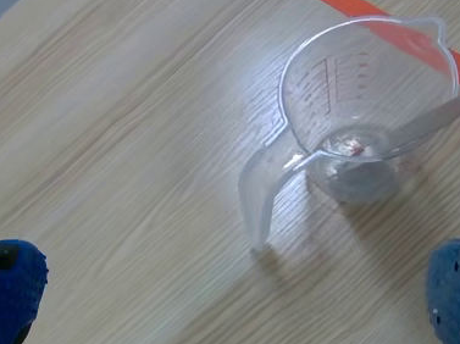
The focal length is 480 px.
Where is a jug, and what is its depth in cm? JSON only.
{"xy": [366, 75], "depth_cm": 30.9}
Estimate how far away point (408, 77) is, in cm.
29.4
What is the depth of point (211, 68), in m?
0.403
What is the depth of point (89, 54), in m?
0.447
